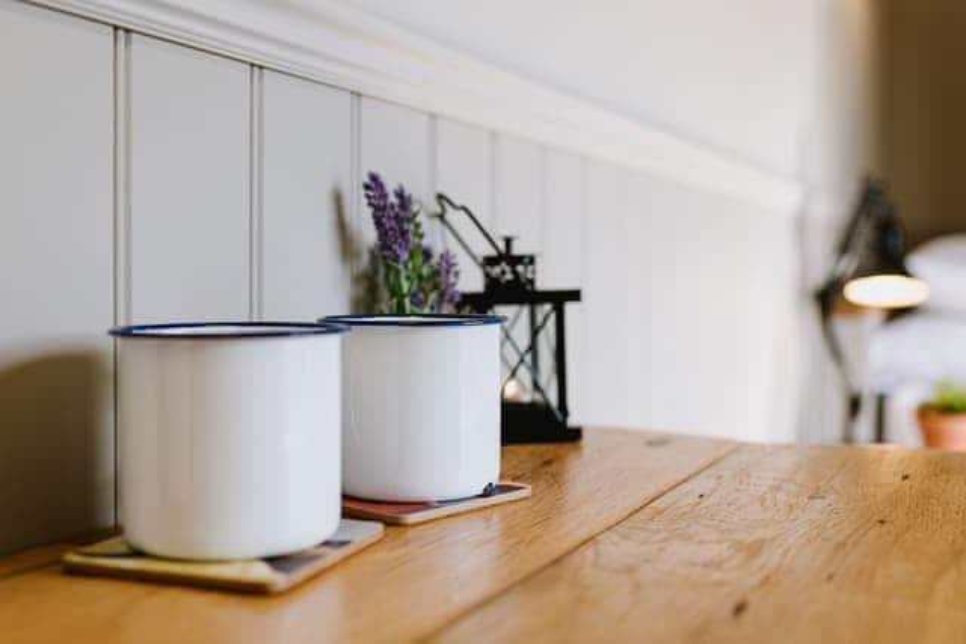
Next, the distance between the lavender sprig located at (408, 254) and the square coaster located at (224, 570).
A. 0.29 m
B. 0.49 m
A
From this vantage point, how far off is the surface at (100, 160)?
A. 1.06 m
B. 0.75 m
B
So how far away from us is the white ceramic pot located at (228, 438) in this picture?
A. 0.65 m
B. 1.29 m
A
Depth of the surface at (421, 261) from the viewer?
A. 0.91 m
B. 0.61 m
A
